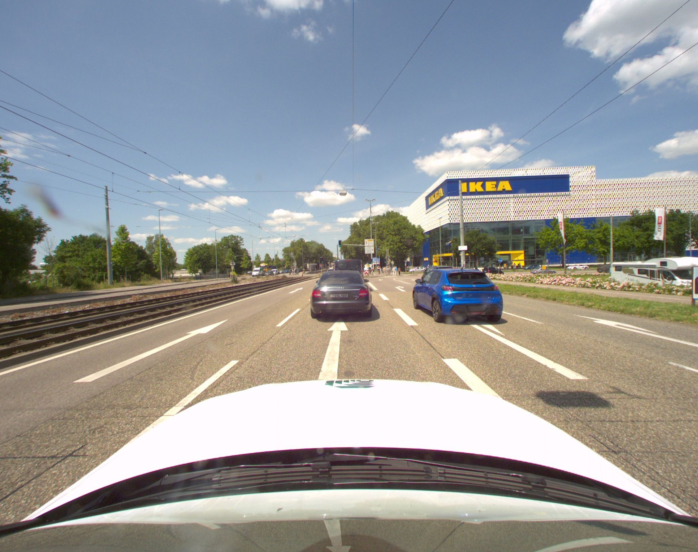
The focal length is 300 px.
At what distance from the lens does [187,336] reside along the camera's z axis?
6.84m

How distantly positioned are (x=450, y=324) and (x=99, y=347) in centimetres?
772

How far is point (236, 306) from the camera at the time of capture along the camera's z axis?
12.3 metres

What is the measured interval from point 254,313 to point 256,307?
1.67 m

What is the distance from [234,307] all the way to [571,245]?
94.2 metres

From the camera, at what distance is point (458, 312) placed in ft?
23.7

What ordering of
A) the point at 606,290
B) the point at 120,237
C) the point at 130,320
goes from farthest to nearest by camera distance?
the point at 120,237, the point at 606,290, the point at 130,320

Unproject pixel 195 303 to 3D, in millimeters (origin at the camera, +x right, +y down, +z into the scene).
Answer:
(-8192, 1414, 15722)

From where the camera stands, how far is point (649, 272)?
26.5 m

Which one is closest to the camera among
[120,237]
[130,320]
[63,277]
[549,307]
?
[130,320]

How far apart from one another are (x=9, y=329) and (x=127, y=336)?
5228 mm

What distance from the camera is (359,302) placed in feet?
27.1

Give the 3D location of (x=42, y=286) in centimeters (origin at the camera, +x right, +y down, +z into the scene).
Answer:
(-2966, 96, 2824)

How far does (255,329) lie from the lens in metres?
7.50

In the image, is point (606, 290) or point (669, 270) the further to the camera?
point (669, 270)

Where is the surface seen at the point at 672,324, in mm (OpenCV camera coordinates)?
(7835, 1149, 7343)

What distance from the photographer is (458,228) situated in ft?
119

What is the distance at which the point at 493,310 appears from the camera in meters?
7.11

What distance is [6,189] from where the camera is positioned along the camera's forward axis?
21.1 metres

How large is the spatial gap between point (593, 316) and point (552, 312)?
1031 millimetres

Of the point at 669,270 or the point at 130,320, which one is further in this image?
the point at 669,270

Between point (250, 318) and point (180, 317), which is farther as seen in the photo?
point (180, 317)

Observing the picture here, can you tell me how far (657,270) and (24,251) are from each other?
53413 mm
